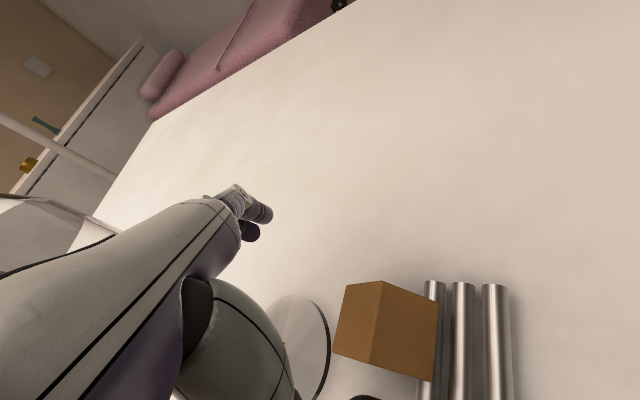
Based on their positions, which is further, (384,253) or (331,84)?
(331,84)

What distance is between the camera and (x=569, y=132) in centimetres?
23.9

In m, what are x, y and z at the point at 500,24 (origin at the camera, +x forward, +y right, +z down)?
(0.344, 0.208, -0.202)

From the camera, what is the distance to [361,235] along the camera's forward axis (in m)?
0.309

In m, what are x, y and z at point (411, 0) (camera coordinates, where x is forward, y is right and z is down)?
(0.491, 0.150, -0.328)

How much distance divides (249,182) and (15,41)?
3.178 metres

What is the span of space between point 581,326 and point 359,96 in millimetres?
359

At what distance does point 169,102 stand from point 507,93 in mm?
2147

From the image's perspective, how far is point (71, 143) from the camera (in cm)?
181.3

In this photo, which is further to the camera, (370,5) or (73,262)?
(370,5)

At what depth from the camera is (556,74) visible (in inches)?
10.68

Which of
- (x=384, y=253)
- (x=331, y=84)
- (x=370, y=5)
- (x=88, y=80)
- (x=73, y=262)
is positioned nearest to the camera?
(x=73, y=262)

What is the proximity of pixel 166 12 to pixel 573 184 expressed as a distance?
2.880 metres

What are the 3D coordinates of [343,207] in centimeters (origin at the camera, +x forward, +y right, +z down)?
(34.4, 2.7, 0.9)

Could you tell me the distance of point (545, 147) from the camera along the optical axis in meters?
0.244

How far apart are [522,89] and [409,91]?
12.8 centimetres

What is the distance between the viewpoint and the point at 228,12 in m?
2.185

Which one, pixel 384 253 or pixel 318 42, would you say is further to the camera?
pixel 318 42

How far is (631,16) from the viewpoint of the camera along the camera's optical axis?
25.7 cm

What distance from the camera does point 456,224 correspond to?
25.5cm

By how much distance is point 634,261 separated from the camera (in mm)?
179

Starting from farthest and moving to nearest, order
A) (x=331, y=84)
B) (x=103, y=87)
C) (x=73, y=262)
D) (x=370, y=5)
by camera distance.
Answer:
(x=103, y=87) → (x=370, y=5) → (x=331, y=84) → (x=73, y=262)

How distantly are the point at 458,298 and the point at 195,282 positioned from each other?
18.9cm
